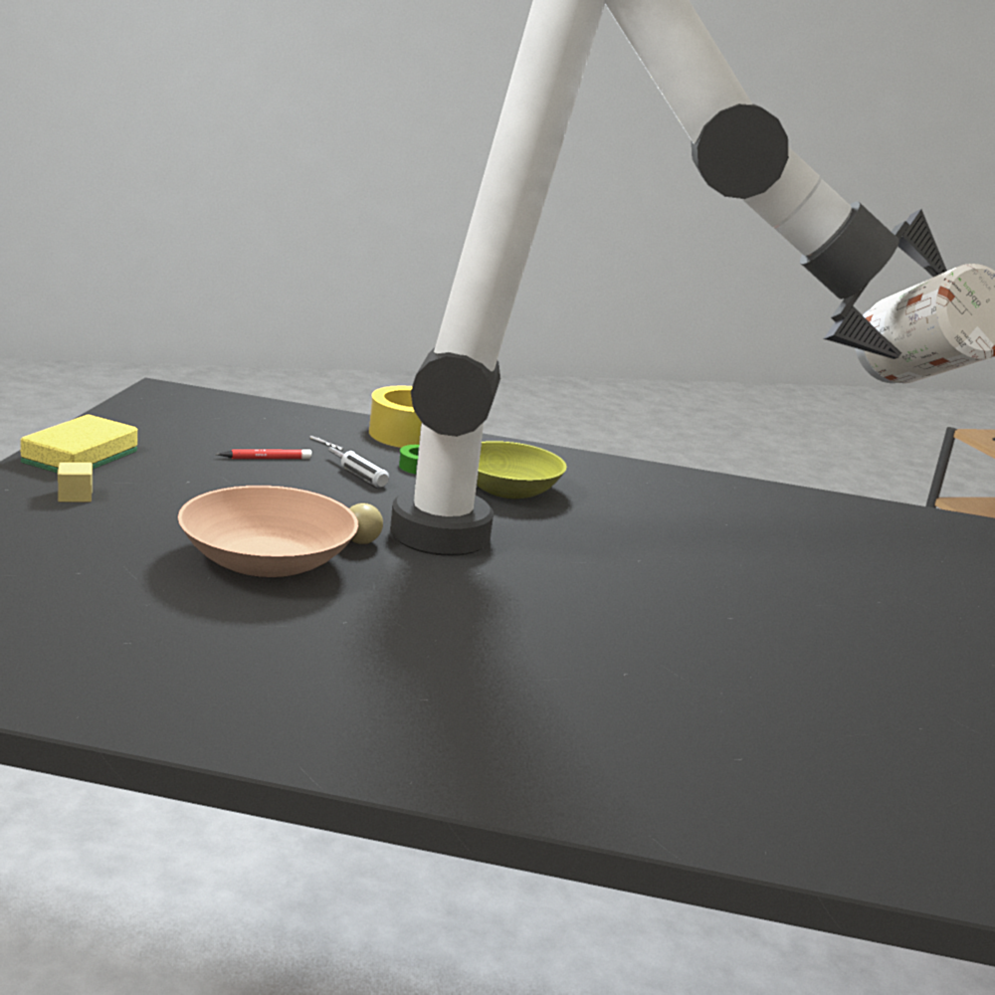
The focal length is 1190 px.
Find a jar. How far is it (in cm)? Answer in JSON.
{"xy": [935, 325], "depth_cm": 103.2}
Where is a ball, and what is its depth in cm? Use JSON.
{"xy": [366, 523], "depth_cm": 115.4}
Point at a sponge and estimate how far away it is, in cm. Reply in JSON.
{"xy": [79, 443], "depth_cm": 126.1}
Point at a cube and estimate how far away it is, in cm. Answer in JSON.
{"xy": [75, 483], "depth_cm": 117.9}
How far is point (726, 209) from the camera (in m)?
4.77
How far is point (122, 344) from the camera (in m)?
4.27
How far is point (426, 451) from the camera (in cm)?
116.4
